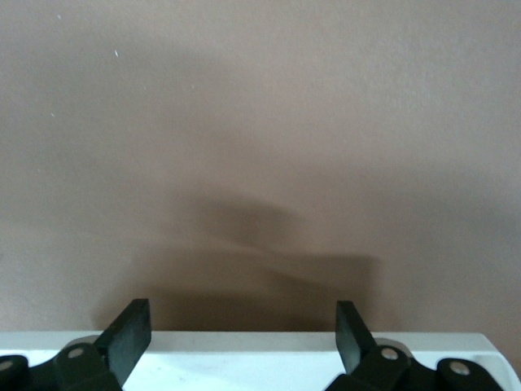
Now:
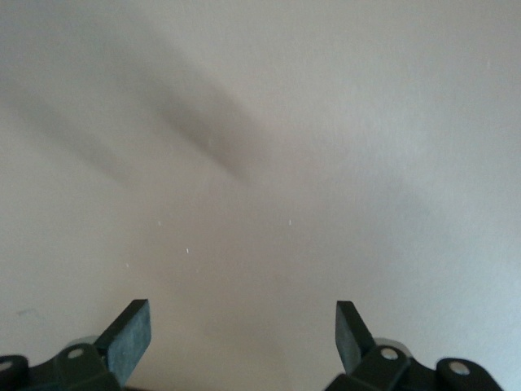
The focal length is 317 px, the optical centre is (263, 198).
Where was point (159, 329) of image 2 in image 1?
[137, 216]
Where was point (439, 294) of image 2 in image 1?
out of view
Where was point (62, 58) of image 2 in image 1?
out of view
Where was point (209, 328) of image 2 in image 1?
[204, 192]
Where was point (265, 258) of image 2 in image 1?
[231, 15]
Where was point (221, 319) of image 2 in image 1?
[213, 168]
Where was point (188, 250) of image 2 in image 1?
[115, 47]
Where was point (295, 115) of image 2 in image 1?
out of view
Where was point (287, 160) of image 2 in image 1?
out of view
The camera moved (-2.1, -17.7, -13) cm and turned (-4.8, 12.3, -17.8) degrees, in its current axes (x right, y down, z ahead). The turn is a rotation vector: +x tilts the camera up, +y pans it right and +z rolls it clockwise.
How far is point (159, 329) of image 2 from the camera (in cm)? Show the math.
Same point in image 1: (137, 216)
Lens distortion: small
Corrected for the turn = (137, 216) rotated by (4.8, -12.3, 17.8) degrees = (55, 135)
Parallax in y = 135 - 329 = -194 px
Pixels from centre = 135 - 198 = -63 px
Depth = (focal length * move down - pixels from centre * move ahead) / parallax = (317 * (-17.7) - (-63) * (-13)) / (-194) = (-5610.9 - 819) / (-194) = -6429.9 / (-194) = 33.1 cm
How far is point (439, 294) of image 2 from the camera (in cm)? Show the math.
Same point in image 1: out of view, so can't triangulate
Depth by eye: about 31.8 cm
